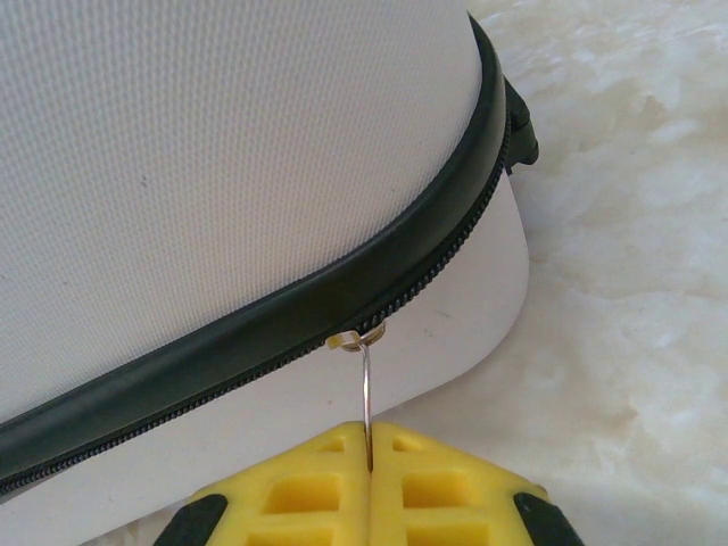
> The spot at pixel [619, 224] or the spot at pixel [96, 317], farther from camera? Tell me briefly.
The spot at pixel [619, 224] is farther.
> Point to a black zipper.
[283, 329]
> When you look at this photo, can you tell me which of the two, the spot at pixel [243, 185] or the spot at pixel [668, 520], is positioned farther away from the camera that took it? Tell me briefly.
The spot at pixel [668, 520].
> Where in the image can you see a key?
I can't see the key here.
